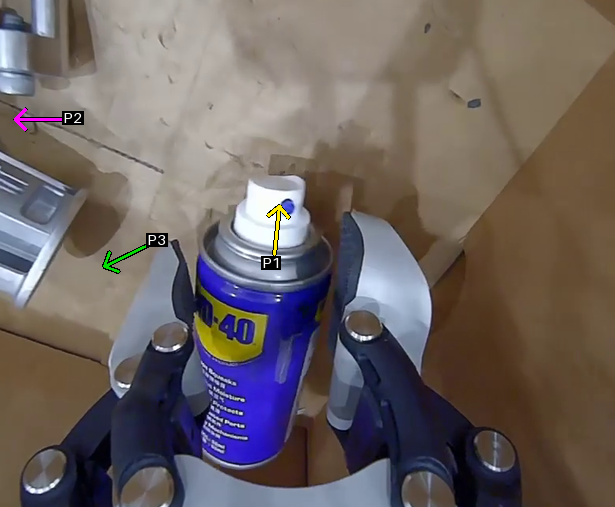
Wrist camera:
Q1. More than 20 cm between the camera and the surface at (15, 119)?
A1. No.

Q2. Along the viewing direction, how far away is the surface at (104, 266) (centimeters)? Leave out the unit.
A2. 17.3

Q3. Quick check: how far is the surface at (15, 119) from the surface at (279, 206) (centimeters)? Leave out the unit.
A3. 11.5

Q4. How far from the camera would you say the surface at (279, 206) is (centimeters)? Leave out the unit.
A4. 10.7

